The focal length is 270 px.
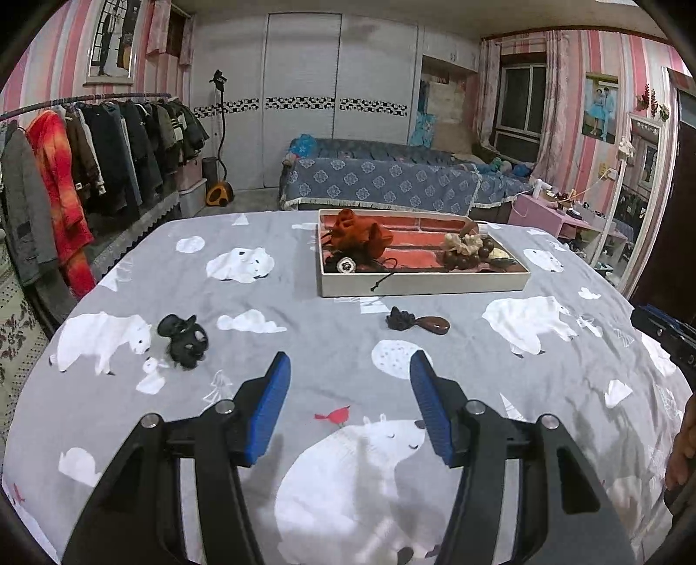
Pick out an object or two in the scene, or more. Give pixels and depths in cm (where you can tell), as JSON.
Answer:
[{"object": "black hair clip", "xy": [182, 341], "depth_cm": 21.7}, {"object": "orange pouch", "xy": [359, 232], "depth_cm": 35.2}, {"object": "clothes rack", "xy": [87, 144]}, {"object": "grey polar-bear sheet", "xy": [305, 348], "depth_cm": 26.6}, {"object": "black knot", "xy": [419, 321], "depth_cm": 30.1}, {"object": "brown bead bracelet", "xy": [467, 256]}]

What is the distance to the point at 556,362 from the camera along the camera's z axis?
24.6 cm

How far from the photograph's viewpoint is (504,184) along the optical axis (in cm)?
164.5

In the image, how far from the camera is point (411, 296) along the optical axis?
0.349 metres

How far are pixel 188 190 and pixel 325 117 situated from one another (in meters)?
1.888

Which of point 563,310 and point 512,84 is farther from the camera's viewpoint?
point 512,84

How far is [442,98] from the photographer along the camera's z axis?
2.930 meters

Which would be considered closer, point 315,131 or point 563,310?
point 563,310

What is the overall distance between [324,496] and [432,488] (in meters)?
0.079

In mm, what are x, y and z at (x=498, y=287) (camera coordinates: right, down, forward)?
(230, 4, 366)

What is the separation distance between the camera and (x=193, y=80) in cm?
223.5

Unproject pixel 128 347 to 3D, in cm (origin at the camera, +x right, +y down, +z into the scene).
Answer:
(-25.7, 7.2, 22.8)

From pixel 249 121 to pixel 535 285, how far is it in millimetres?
3540

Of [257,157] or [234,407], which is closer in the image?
[234,407]

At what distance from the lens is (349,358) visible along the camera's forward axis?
25.7 centimetres

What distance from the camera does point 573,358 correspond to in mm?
248

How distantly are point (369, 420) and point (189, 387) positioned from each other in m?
0.169

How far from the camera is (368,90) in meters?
2.764
